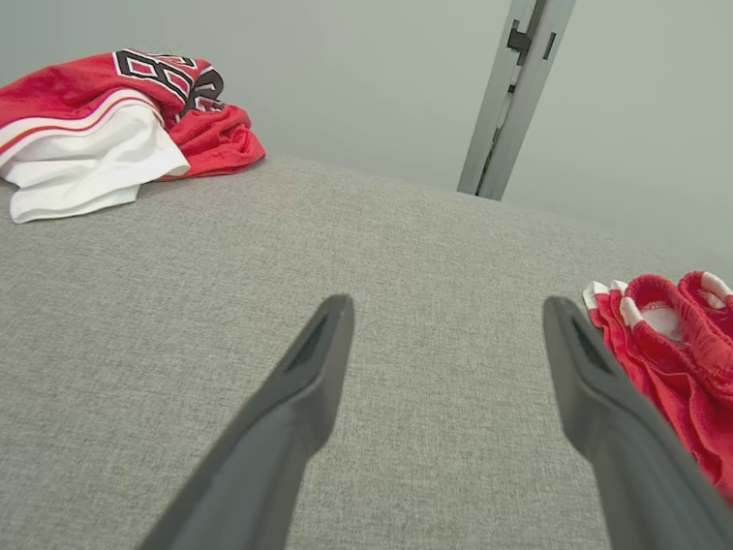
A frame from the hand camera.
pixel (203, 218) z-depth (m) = 0.316
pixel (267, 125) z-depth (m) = 0.715
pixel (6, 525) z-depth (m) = 0.163
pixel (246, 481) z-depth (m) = 0.066
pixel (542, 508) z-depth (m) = 0.186
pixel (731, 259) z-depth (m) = 0.440
